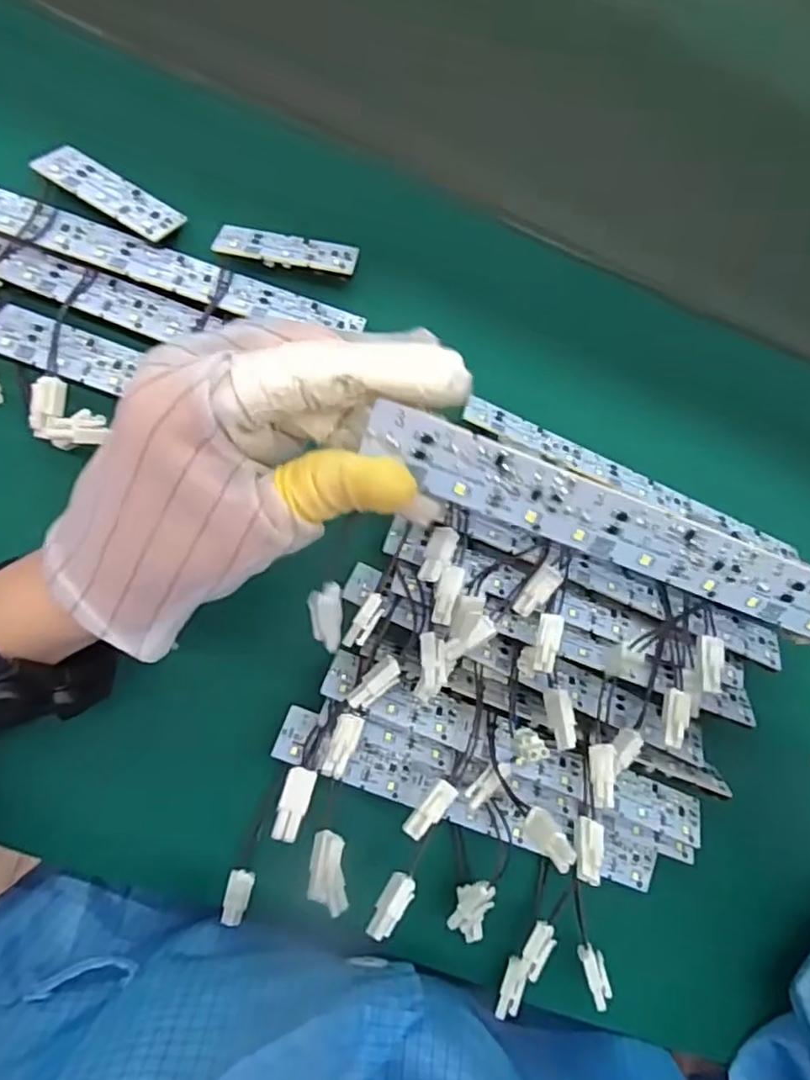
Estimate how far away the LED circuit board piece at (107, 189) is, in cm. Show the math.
Edges: (44, 153), (175, 232)
Real size ~ 7.1 cm
Apparent size = sqrt((175 - 44)**2 + (232 - 153)**2) = 153 px
Focal length ~ 650 px
Distance from the camera = focal length * real size / apparent size = 650 * 7.1 / 153 = 30.2 cm
